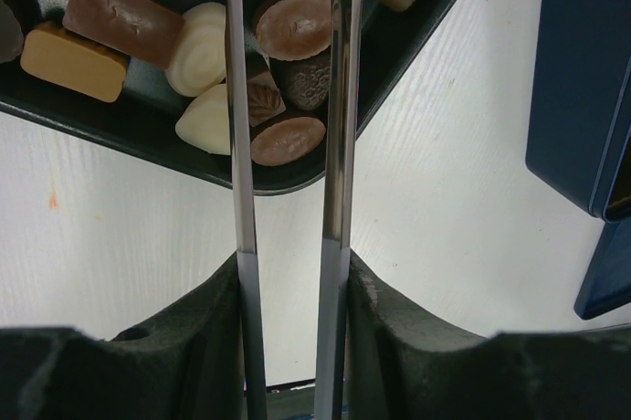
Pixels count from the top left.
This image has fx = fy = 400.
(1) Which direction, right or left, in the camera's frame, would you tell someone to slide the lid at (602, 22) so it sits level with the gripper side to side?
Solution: left
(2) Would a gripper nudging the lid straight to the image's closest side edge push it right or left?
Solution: right
